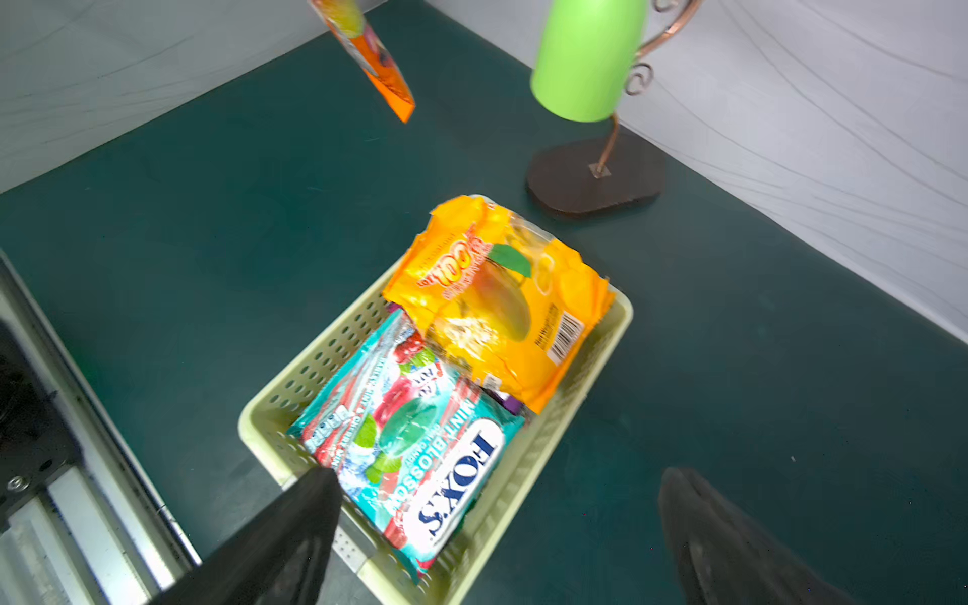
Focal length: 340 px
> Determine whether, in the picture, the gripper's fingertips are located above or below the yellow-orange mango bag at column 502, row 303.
below
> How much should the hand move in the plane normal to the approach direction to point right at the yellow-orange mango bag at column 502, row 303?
0.4 cm right / 4.4 cm down
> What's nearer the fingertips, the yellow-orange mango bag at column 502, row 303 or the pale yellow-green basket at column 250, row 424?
yellow-orange mango bag
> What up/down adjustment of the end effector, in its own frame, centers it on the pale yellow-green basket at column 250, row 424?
11.4 cm down
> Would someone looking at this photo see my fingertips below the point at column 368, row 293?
yes
